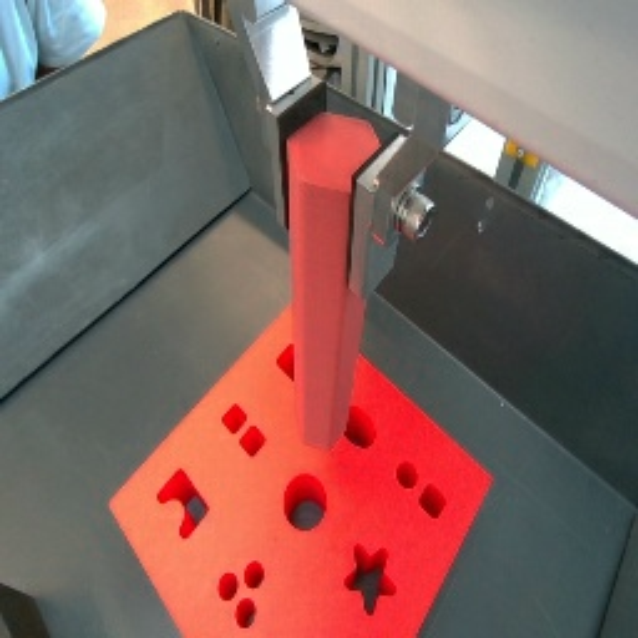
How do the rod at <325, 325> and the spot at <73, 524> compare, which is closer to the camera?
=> Closer: the rod at <325, 325>
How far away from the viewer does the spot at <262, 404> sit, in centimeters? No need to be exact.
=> 36 cm or so.
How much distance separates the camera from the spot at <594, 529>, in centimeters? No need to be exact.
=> It's 35 cm away.
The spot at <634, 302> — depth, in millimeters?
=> It's roughly 282 mm from the lens.
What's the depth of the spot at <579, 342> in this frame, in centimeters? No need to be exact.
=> Maybe 33 cm.
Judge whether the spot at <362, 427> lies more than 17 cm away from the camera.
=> yes
